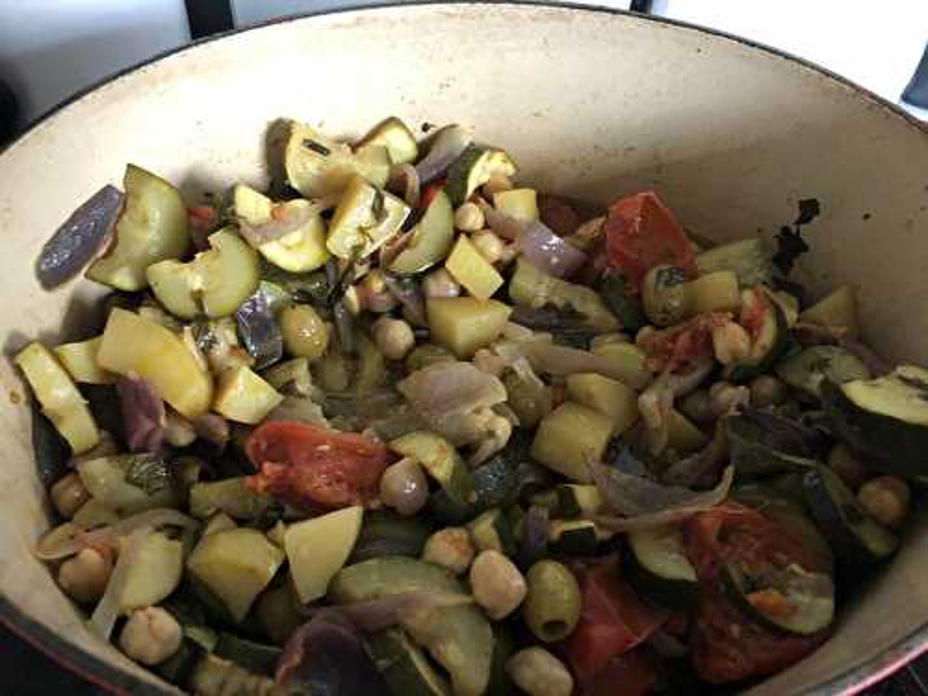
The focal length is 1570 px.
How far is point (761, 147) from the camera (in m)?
0.461
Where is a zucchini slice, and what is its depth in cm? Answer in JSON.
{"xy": [782, 598], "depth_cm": 36.2}
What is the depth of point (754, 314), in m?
0.425
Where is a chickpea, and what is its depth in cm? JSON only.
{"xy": [496, 583], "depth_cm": 36.6}
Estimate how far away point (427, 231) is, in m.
0.451
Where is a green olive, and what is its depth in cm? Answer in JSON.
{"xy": [552, 602], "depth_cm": 36.7}
